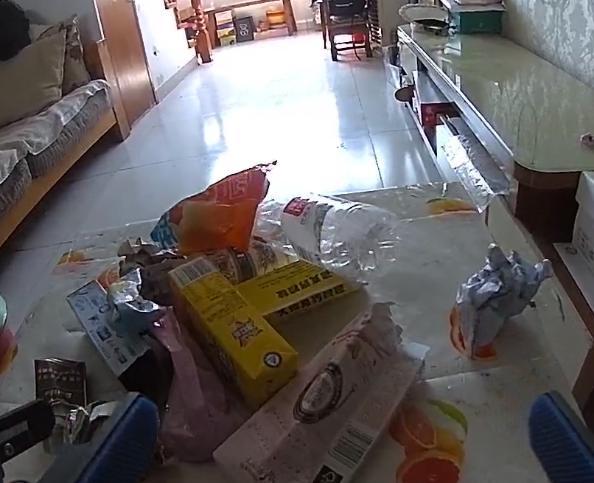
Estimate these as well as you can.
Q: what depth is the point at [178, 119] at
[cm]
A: 251.6 cm
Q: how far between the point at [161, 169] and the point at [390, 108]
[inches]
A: 43.8 in
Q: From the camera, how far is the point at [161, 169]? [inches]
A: 75.5 in
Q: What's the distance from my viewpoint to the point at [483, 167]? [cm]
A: 93.0 cm
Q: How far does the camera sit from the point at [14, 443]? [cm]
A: 14.5 cm
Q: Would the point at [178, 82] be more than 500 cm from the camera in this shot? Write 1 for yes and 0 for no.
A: 0
